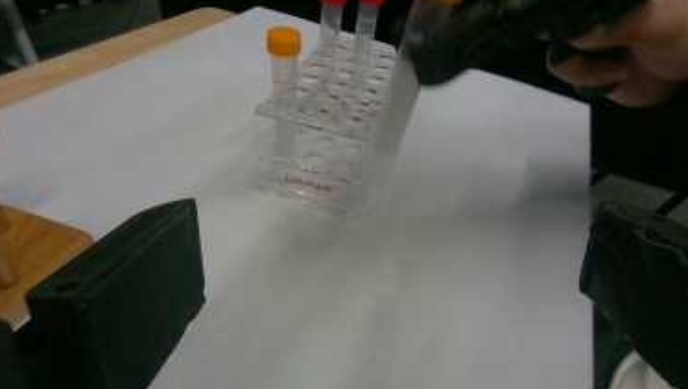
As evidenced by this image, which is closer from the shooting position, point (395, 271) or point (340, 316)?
point (340, 316)

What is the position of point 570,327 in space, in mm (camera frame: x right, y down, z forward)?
(145, 85, 250)

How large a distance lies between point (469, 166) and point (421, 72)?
0.213 metres

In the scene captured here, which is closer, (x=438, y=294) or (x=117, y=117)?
(x=438, y=294)

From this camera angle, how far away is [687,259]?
0.062 metres

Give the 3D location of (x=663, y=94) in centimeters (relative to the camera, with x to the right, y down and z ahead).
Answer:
(19.1, -6.0, 23.3)

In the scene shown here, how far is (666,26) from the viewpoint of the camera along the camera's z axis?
0.184m

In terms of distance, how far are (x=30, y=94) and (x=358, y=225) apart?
37.2cm

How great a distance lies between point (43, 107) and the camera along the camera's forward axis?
1.208 feet

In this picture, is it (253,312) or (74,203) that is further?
(74,203)

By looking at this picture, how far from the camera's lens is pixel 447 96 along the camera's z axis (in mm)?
471

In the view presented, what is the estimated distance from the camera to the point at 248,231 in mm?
283

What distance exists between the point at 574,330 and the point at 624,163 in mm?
1170

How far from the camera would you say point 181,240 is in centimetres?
7.7

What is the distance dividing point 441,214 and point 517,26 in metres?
0.174

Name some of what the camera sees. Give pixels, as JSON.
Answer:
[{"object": "clear plastic rack", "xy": [318, 161]}]

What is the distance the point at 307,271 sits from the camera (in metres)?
0.262

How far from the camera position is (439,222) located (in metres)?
0.311
